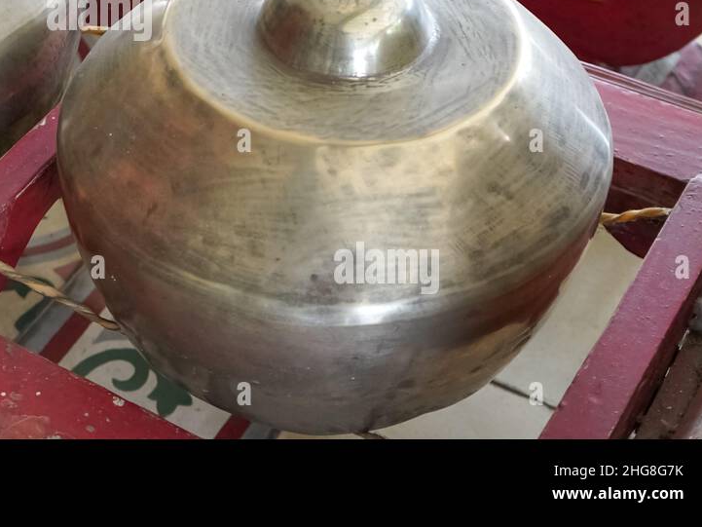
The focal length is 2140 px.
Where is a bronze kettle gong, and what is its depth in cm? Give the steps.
Pixel: (332, 179)
Edge pixels: (62, 182), (609, 171)
Apparent size = √((609 − 62)² + (182 − 171)²) = 547 px
Physical size ≈ 33.0 cm
Depth = focal length × physical size / apparent size = 2140 × 33.0 / 547 = 129.1 cm
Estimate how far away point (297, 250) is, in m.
1.26
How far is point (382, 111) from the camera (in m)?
1.27
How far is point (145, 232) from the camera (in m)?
1.30
